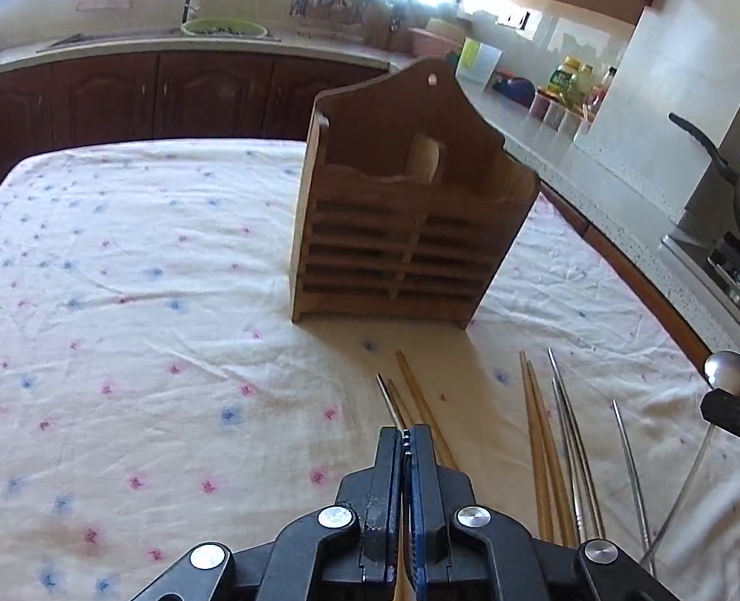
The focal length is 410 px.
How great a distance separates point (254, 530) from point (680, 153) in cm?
96.8

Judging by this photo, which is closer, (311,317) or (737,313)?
(311,317)

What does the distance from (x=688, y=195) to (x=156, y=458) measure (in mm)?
956

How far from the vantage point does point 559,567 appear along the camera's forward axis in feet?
0.20

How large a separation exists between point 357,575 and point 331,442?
0.16m

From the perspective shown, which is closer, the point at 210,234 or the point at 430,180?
the point at 430,180

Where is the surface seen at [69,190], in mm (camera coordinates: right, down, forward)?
(-328, -126, 350)

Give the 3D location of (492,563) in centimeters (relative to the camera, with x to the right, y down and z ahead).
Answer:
(2.2, 4.7, 6.1)

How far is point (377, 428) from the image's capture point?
237 millimetres

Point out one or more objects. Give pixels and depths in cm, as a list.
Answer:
- flowered tablecloth (86, 329): 23.2 cm
- wooden utensil holder (414, 216): 25.0 cm
- metal spoon (729, 370): 16.8 cm

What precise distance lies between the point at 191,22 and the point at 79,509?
1.54m

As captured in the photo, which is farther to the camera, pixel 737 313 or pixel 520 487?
pixel 737 313

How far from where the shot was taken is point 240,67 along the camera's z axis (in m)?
1.05

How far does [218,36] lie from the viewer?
3.311 ft

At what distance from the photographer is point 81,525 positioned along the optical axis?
5.64 inches

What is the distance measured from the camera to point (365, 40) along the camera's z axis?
144.8cm

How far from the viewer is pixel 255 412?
225 mm

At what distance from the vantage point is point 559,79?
1116mm
